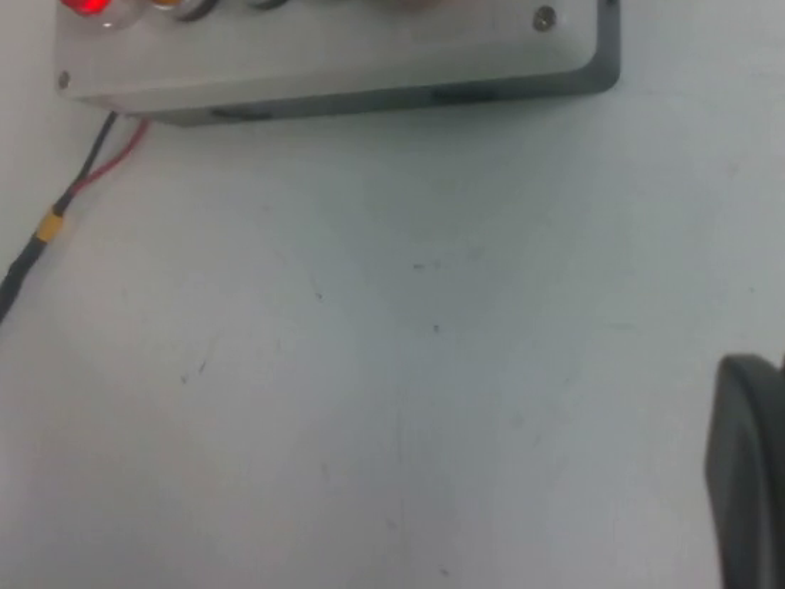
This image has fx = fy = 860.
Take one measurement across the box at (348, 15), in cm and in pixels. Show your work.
Real size ≈ 20.8 cm
Endpoints: (56, 15), (619, 15)
Size in pixels = 619 - 56 = 563 px
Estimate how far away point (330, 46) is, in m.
0.278
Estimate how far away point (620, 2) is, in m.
0.303
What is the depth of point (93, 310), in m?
0.407
